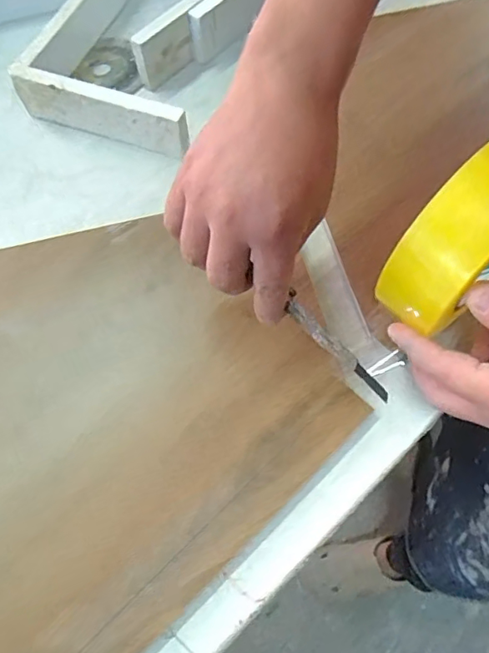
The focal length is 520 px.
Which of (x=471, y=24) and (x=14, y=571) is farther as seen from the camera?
(x=471, y=24)

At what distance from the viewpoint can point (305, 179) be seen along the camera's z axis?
28.1cm

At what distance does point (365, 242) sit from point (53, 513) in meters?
0.30

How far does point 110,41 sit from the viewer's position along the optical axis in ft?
1.84

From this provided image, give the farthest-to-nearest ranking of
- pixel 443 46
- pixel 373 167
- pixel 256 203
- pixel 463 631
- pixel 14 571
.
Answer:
pixel 463 631 → pixel 443 46 → pixel 373 167 → pixel 14 571 → pixel 256 203

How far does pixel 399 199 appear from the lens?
43.4 centimetres

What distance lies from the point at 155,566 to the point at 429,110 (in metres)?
0.44

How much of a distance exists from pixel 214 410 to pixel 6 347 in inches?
6.46

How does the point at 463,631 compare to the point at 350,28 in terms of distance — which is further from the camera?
the point at 463,631

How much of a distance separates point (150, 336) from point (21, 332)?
0.10m

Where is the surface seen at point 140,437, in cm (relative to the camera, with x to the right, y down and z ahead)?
(-7.2, 7.6, 35.8)

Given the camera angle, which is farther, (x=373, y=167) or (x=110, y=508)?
(x=373, y=167)

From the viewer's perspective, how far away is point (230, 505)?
333 millimetres

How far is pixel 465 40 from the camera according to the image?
51.9 cm

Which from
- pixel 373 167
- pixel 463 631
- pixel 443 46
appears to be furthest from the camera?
pixel 463 631

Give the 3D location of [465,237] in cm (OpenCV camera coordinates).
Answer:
(11.7, -4.7, 27.4)

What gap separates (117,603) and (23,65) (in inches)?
17.82

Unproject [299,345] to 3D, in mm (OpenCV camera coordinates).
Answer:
(40, 14, 380)

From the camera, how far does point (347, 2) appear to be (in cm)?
27.9

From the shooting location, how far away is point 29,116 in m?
0.51

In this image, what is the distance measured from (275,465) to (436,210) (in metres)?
0.19

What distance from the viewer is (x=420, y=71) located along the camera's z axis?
0.51 m

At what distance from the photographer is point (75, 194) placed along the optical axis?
46.2 cm
